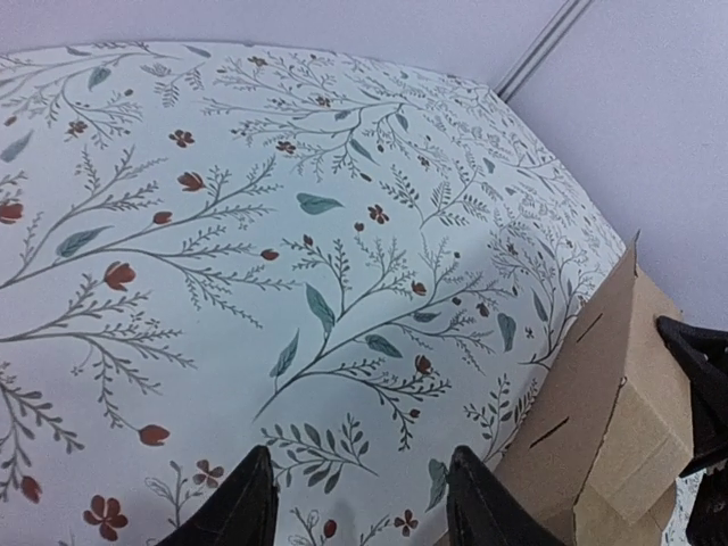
Does the floral cloth at <320, 256> need to move down or up in the image so that it reaches the paper box at <630, 443>? down
To be centred horizontally in the shot, must the paper box at <630, 443> move to the right or to the left? left
Imagine someone sliding the paper box at <630, 443> over to the floral cloth at <320, 256>. Right or left, in the image? left
When the paper box at <630, 443> is the comparison point, does the floral cloth at <320, 256> sit farther from the camera or closer to it? farther
